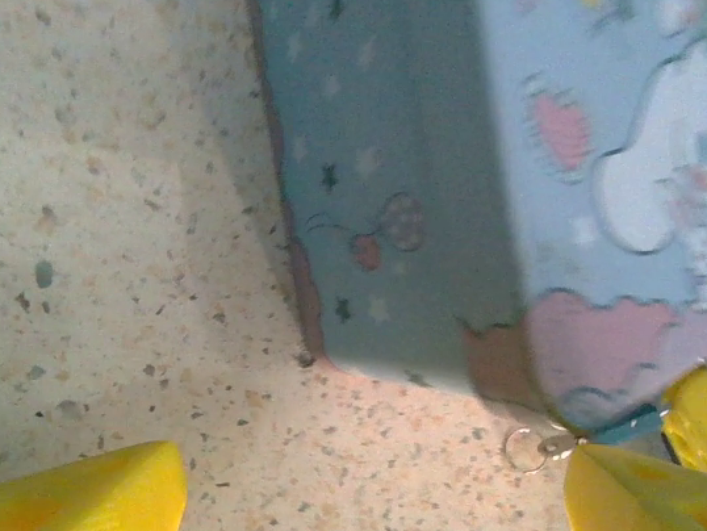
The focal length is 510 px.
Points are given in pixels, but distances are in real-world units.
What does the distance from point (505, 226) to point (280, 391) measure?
8.0 cm

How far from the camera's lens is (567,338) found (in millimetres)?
80

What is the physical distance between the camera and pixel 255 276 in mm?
131

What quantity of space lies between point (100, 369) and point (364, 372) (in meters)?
0.058

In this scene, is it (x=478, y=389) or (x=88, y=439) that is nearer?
(x=478, y=389)

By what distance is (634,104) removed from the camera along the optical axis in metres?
0.096

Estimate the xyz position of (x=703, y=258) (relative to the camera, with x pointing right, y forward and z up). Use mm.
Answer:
(77, 109, 2)

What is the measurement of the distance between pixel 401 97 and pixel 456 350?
1.77 inches

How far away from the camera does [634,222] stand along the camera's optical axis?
9.3 centimetres

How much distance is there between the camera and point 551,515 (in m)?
0.191

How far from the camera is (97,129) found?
11.3 cm

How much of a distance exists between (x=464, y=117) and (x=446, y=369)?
0.043m

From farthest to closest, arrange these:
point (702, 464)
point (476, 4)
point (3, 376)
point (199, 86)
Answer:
point (702, 464) > point (199, 86) > point (3, 376) > point (476, 4)

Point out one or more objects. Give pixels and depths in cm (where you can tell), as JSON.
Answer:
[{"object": "box", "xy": [393, 164], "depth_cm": 9.5}, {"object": "small metal ring", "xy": [524, 448]}]

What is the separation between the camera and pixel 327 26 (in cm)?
10.6

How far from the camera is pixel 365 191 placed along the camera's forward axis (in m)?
0.103

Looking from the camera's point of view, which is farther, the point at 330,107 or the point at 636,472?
the point at 330,107

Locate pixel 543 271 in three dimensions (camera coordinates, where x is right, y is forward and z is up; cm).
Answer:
(2.9, 7.7, -0.1)
